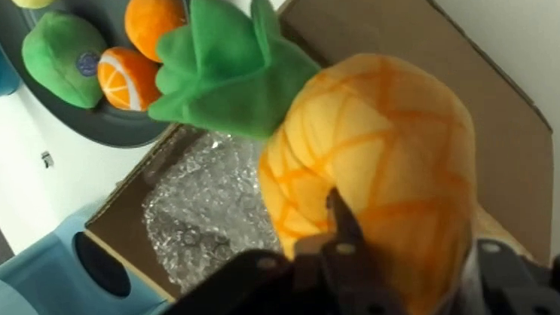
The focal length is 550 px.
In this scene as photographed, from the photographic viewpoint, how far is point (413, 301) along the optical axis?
12.8cm

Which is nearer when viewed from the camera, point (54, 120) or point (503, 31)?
point (503, 31)

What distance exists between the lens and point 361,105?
0.148m

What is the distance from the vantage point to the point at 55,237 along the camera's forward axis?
0.613 meters

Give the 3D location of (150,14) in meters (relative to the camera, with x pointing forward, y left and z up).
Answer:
(0.380, 0.089, 0.098)

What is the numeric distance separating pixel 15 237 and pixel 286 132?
29.88 inches

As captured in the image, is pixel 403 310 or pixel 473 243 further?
pixel 473 243

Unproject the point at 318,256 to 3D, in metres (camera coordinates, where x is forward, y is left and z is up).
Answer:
(0.129, -0.009, -0.023)

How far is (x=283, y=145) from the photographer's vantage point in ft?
0.545

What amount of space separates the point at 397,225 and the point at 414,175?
0.014 metres

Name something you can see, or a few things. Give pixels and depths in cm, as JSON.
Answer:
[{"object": "pineapple toy", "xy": [380, 134], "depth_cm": 14.3}]

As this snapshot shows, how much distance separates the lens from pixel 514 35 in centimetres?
29.5

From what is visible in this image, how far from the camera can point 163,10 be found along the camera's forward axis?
379mm

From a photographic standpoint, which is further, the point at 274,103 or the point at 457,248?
the point at 274,103

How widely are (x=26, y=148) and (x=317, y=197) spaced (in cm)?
59.1

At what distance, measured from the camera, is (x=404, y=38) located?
0.259 metres

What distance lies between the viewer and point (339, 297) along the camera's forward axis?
0.101 m

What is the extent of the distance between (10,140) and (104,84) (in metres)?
0.303
